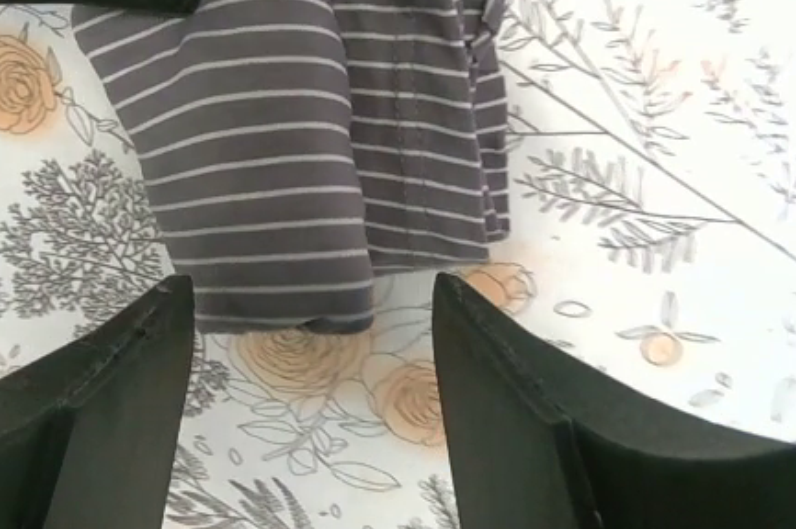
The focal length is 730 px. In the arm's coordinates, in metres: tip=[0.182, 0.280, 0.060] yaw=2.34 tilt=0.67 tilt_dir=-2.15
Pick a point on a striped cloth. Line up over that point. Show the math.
Striped cloth: at (315, 120)
Going straight down, the gripper lands at: (312, 293)
Error right in the picture ≈ -0.001 m
Error up in the picture ≈ 0.035 m
Picture right, in the arm's axes = (cos(yaw), sin(yaw)) = (cos(2.34), sin(2.34)) = (-0.696, 0.718)
Picture up, in the arm's axes = (-sin(yaw), cos(yaw)) = (-0.718, -0.696)
Move = error right × picture right + error up × picture up = -0.001 × (-0.696, 0.718) + 0.035 × (-0.718, -0.696) = (-0.024, -0.025) m
New position = tip + move = (0.182, 0.280) + (-0.024, -0.025) = (0.158, 0.255) m
Distance to move = √((-0.024)² + (-0.025)²) = 0.035 m
Lined up to begin with (within 0.02 m)? 0.035 ≥ 0.02, so no
